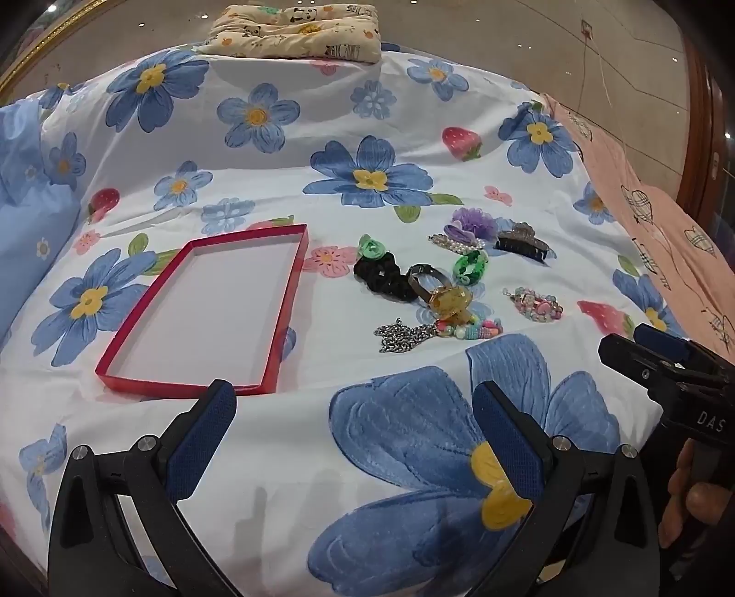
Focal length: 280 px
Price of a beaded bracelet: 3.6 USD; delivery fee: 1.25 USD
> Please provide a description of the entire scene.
An open, shallow box with a red rim and a pale interior lies on the left, and a loose cluster of colourful accessories lies to its right on floral fabric. A folded, cream-coloured patterned cloth is at the back, and peach-coloured fabric is visible on the right. Black gripper jaws appear in the foreground, and part of a hand is visible at the right edge.
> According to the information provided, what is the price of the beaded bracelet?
3.6 USD
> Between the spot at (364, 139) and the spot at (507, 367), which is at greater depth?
The spot at (364, 139)
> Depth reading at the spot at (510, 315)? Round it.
0.30 m
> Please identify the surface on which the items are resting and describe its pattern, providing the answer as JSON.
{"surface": "white fabric sheet", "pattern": "blue flowers with yellow centres, along with strawberries and small pink flowers"}
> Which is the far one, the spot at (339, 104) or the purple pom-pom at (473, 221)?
The spot at (339, 104)
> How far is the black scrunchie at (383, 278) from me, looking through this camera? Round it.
0.33 m
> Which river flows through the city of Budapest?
The Danube flows through Budapest.
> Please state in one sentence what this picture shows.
The picture shows a shallow red-rimmed box beside a group of hair accessories and beaded jewellery, with black gripper jaws in the foreground.
